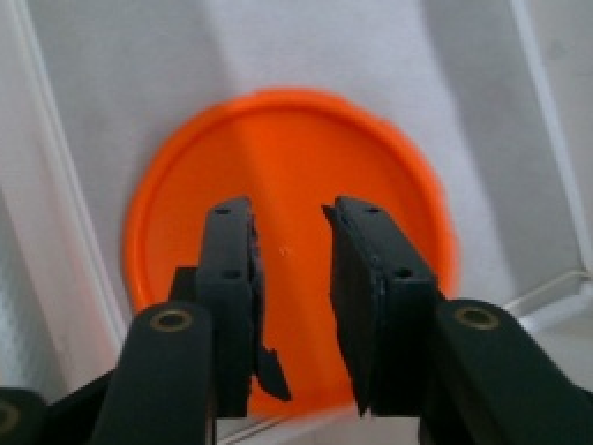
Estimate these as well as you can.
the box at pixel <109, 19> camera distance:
24 cm
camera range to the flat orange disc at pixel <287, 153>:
26 cm
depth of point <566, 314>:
32 cm
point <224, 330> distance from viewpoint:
8 cm
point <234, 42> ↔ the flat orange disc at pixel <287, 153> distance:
6 cm
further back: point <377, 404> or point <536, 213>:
Point <536, 213>
